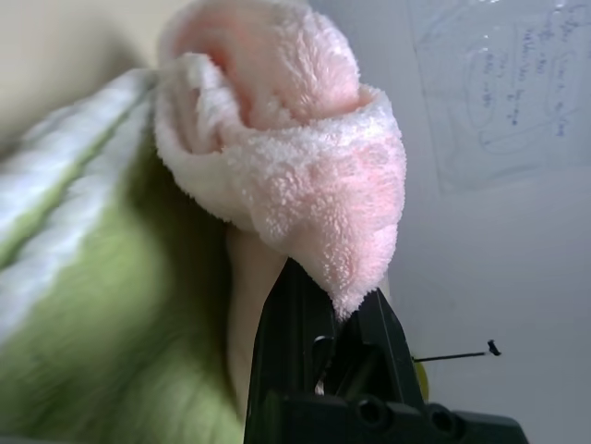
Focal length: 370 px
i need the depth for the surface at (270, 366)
Approximately 78 millimetres.

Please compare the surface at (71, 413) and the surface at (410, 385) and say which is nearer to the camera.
The surface at (410, 385).

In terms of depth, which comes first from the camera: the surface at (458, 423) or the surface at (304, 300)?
The surface at (458, 423).

